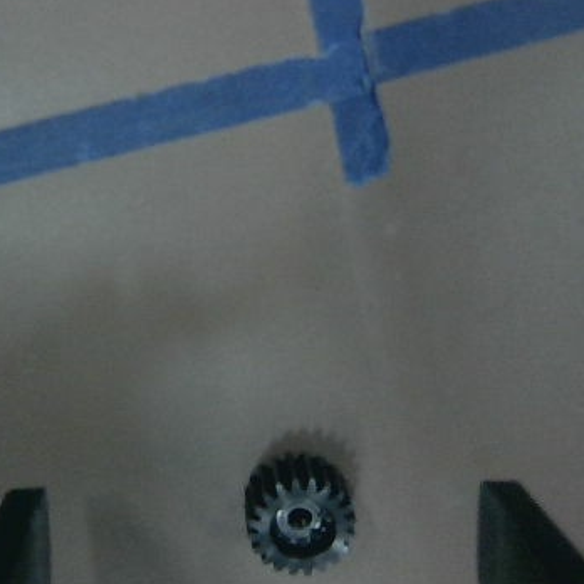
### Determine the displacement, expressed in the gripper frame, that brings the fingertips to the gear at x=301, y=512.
It needs 0.9 centimeters to the right, 0.1 centimeters down and 0.0 centimeters forward.

